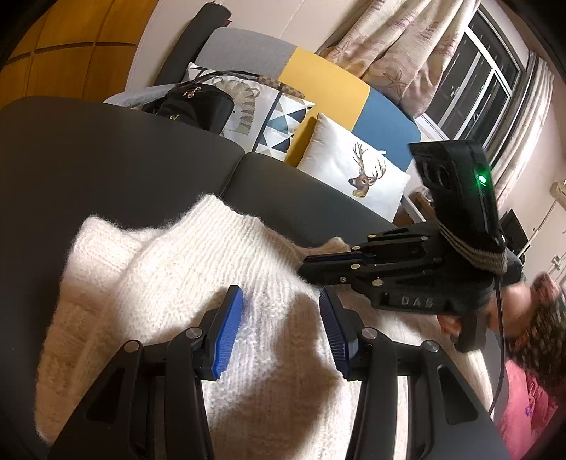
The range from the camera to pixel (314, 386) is 0.09 m.
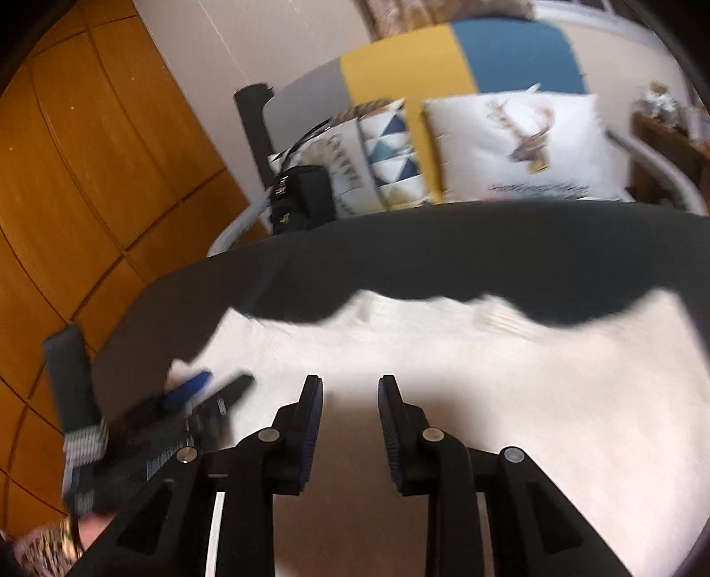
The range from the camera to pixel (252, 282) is 0.39 m.
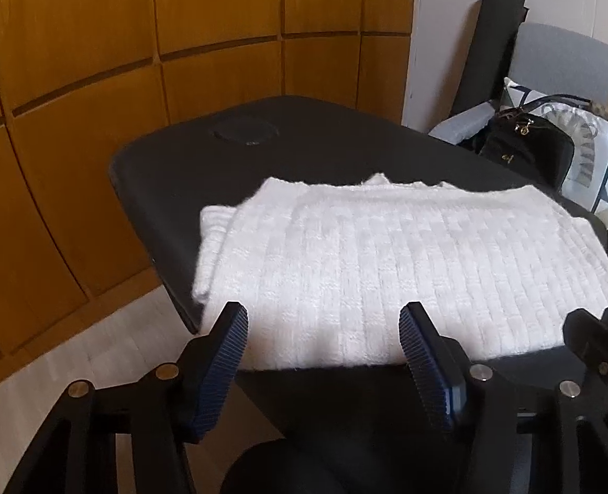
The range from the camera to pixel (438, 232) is 0.31 m.
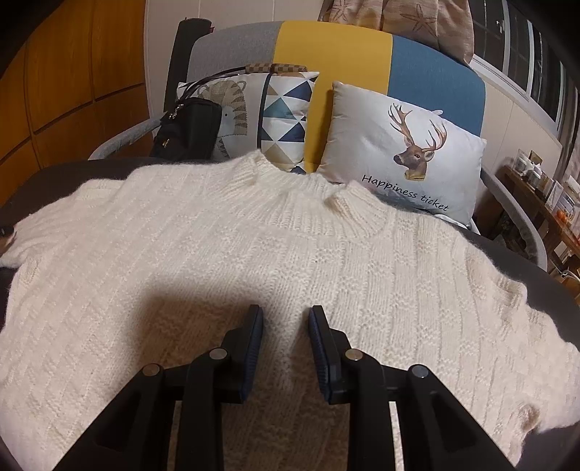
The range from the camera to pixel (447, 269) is 0.14 m.
